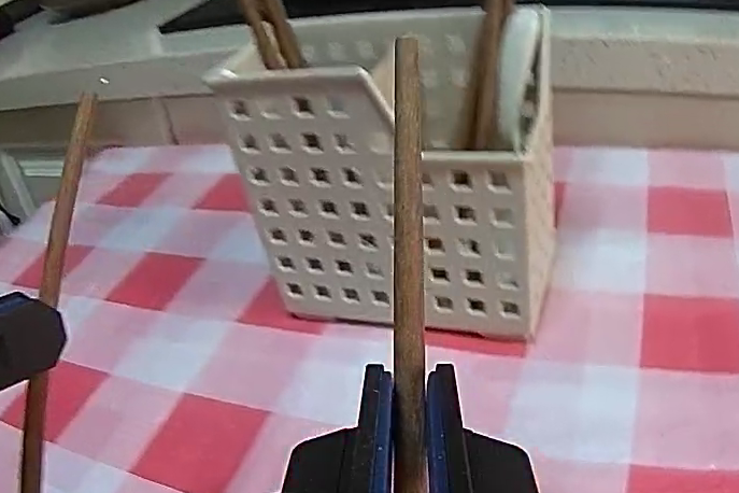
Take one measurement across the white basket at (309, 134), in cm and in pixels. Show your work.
Real size ≈ 16.1 cm
Edges: (377, 17), (384, 323)
Size in pixels = √((384 - 377)² + (323 - 17)²) = 306 px
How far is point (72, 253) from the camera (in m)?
0.477
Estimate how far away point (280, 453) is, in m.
0.291
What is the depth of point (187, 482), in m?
0.281
